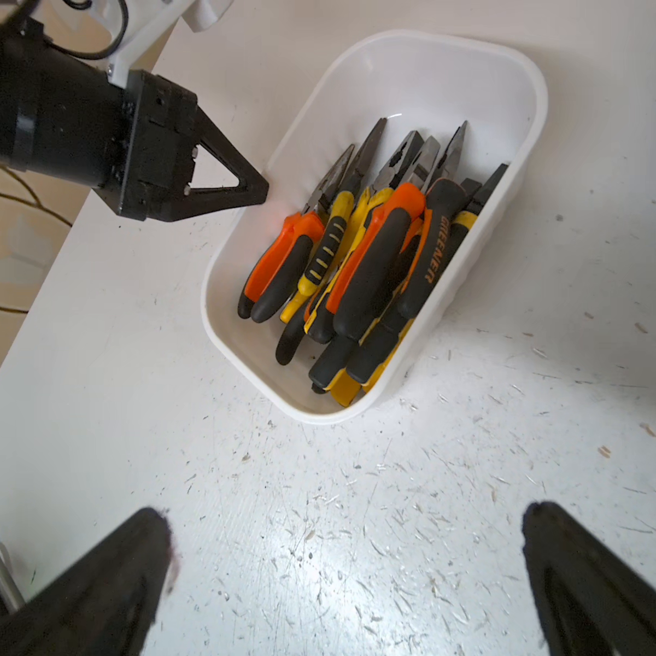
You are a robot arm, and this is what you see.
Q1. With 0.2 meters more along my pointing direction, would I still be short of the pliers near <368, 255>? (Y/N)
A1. N

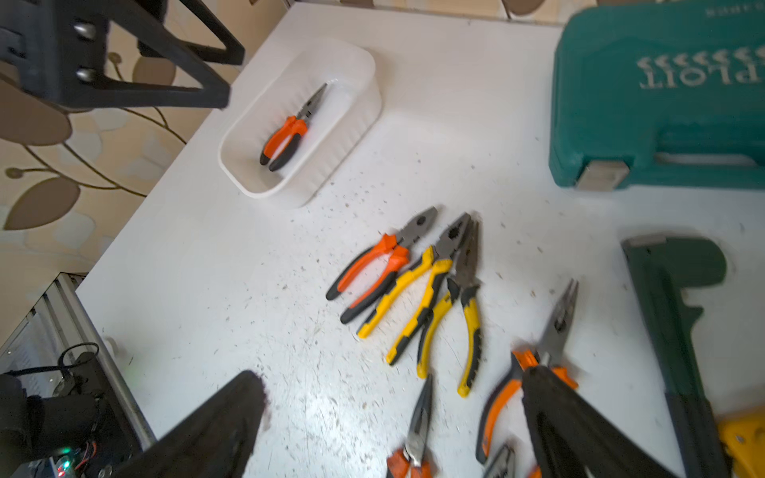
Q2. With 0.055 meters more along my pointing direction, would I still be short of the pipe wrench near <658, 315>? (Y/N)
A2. Y

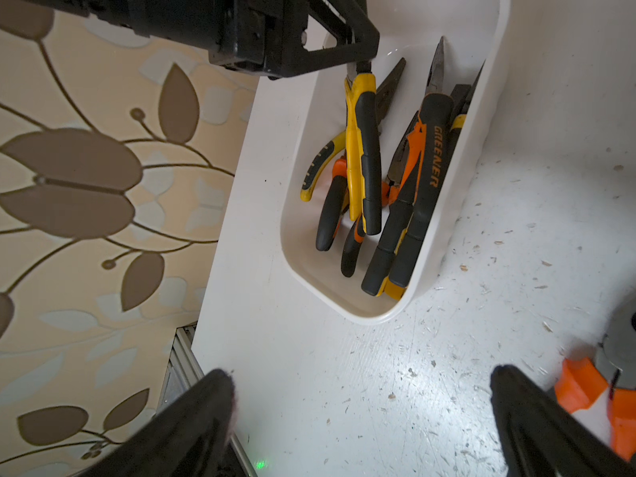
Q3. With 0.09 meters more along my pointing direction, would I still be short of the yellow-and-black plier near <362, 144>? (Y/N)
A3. Y

